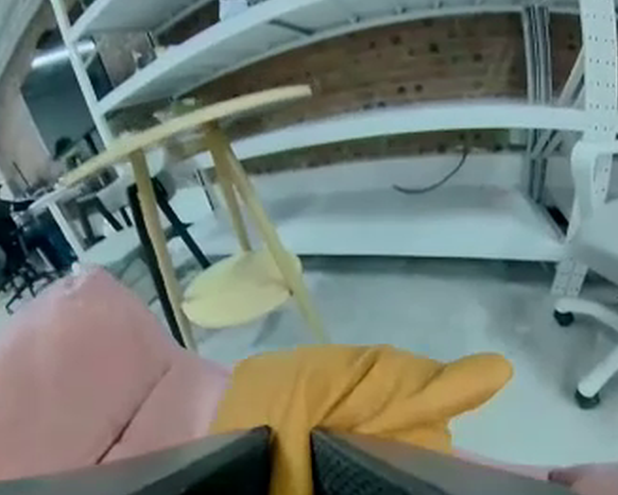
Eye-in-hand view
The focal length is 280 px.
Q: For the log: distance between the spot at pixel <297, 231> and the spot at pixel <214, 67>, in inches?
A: About 37.1 in.
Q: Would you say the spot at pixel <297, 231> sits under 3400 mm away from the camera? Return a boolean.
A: True
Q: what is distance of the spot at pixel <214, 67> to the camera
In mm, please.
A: About 1322 mm.
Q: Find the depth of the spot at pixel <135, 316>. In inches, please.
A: About 11.8 in.
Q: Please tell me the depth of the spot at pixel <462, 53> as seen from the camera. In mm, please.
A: About 1135 mm.
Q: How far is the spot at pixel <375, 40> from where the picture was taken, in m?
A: About 1.243 m.
